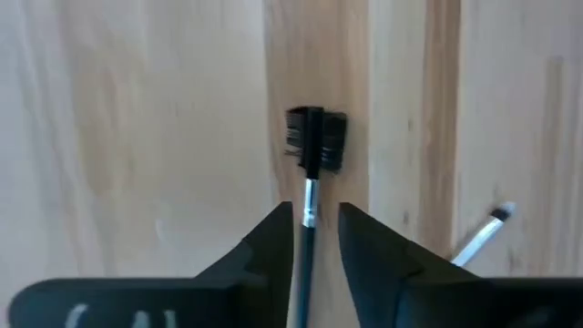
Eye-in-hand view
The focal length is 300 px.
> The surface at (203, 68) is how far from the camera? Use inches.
Roughly 4.5 in.
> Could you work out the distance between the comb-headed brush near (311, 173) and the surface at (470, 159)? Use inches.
Roughly 3.1 in.
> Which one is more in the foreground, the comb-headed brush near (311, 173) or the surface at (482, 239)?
The comb-headed brush near (311, 173).
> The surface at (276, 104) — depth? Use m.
Roughly 0.121 m.
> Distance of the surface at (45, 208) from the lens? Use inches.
Roughly 4.3 in.
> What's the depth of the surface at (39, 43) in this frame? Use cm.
Roughly 10.4 cm.
